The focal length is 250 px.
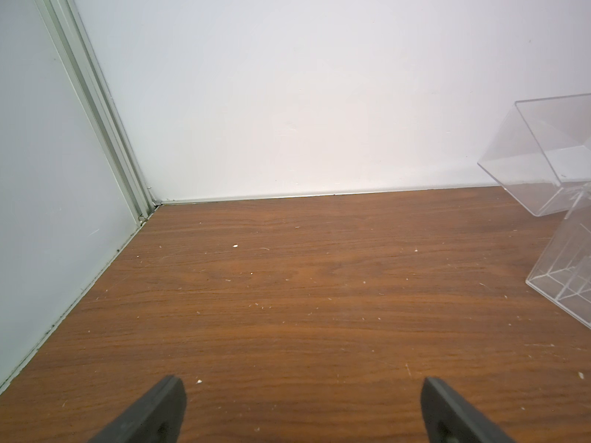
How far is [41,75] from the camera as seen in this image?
0.312 metres

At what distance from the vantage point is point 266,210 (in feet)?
1.389

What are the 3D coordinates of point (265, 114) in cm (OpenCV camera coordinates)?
(-5.1, -17.0, 44.5)

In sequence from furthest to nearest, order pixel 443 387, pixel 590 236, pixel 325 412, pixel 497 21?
pixel 497 21
pixel 590 236
pixel 325 412
pixel 443 387

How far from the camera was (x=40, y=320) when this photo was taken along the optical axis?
0.896ft

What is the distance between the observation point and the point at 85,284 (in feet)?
1.085

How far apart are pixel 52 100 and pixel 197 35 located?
0.204 m

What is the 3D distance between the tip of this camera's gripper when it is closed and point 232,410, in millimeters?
124

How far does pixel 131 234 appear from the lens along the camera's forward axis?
0.426 metres

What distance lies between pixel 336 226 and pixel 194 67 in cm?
32.1

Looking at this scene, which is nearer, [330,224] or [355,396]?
[355,396]

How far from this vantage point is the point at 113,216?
39.6 cm

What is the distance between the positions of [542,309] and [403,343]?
0.148m

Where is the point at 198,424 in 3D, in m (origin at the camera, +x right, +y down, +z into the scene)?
(-0.070, 0.138, 0.171)

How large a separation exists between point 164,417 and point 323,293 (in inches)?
8.14

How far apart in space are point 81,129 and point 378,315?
444mm

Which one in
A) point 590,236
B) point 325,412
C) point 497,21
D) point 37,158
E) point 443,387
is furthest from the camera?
point 497,21

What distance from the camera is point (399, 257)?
310mm

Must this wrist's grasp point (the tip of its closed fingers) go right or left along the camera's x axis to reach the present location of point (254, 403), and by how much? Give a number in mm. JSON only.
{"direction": "left", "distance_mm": 32}

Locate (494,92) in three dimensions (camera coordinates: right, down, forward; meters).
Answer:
(0.334, -0.201, 0.431)

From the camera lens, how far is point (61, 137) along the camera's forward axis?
331mm

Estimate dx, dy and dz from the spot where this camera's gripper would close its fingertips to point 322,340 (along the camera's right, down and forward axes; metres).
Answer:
(0.023, 0.045, 0.130)

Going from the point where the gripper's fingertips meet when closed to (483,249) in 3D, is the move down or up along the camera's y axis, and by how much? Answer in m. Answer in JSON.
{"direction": "up", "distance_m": 0.024}

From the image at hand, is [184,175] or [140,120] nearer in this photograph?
[140,120]

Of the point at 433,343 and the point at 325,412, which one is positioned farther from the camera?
the point at 433,343

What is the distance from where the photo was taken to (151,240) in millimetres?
379

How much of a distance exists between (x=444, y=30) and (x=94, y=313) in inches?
22.88
